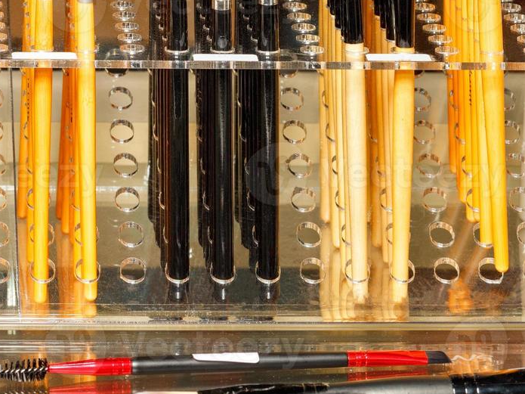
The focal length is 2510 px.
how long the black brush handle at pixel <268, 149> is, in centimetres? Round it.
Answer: 11 centimetres
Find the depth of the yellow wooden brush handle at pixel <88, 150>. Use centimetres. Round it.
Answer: 99 centimetres
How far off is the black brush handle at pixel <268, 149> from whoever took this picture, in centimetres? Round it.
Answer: 101 centimetres
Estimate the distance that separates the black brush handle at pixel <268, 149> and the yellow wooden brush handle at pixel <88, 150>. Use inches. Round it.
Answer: 3 inches
